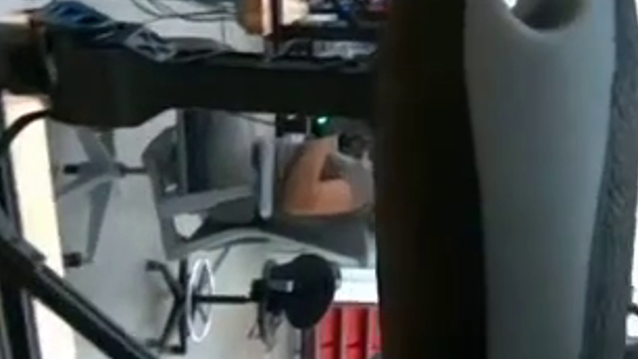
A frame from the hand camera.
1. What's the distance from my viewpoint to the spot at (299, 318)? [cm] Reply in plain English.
It's about 353.5 centimetres away.
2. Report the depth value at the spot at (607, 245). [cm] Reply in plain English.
I'd estimate 6.4 centimetres.
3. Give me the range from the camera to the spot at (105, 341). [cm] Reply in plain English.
Depth: 62.7 centimetres.
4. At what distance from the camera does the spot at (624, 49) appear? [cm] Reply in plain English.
Estimated at 6.3 centimetres.
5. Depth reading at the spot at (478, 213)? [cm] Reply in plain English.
Looks like 6.4 centimetres.
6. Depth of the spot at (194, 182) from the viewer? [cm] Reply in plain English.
Its depth is about 263.4 centimetres.
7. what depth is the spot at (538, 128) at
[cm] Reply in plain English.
6.2 centimetres or so.
